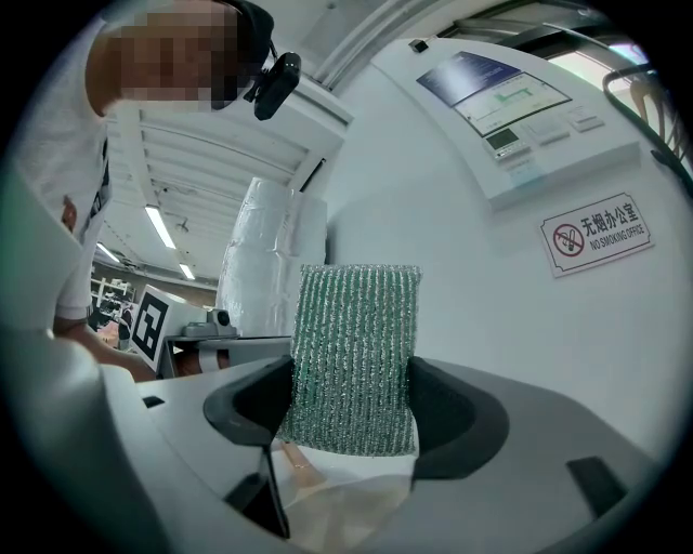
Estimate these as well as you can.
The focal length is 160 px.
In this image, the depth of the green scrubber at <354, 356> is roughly 8.7 cm.
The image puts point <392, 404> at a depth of 7.7 cm.
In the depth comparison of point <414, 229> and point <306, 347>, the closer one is point <306, 347>.
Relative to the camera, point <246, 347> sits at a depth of 10.4 cm.
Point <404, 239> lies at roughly 45.9 cm from the camera.
